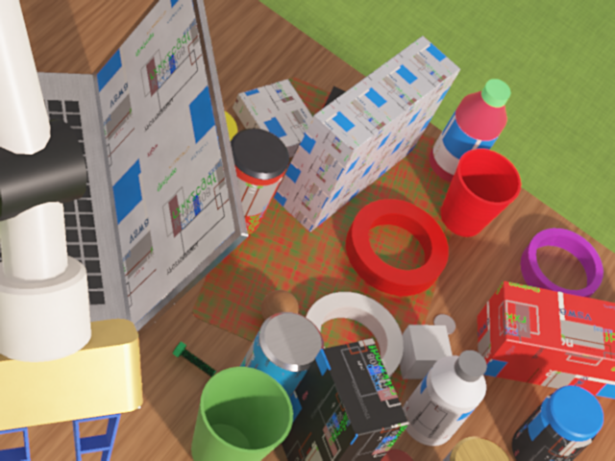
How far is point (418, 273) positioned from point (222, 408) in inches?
11.89

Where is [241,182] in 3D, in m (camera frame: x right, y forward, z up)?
(-0.069, 1.646, 0.050)

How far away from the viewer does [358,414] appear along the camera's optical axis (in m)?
1.459

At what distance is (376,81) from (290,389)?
36.5 cm

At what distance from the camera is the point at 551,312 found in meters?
1.703

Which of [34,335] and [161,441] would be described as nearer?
[34,335]

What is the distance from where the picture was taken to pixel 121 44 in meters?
1.738

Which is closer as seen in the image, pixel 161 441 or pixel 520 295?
pixel 161 441

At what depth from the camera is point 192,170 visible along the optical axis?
156.5cm

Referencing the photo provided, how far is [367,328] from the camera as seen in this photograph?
1715 mm

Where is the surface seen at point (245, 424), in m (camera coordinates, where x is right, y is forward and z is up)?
(-0.063, 1.586, -0.196)

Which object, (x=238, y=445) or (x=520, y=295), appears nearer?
(x=238, y=445)

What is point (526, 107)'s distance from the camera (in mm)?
2886

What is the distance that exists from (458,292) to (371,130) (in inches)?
9.33

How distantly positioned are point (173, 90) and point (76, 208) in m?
0.171

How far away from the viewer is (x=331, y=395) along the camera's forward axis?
1.482m

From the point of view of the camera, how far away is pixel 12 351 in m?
1.015
